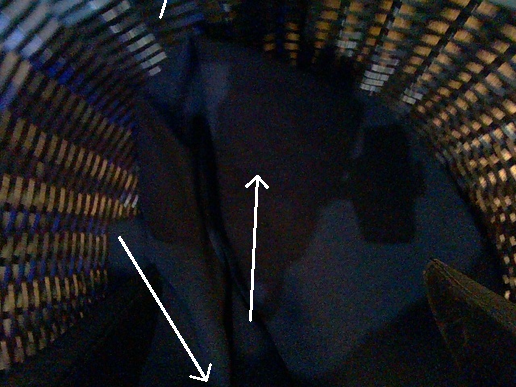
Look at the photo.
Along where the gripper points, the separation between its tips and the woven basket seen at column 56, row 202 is 10.4 centimeters.
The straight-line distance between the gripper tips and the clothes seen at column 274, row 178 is 10.4 centimeters.
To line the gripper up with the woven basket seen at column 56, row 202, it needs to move 14.1 centimeters to the left.
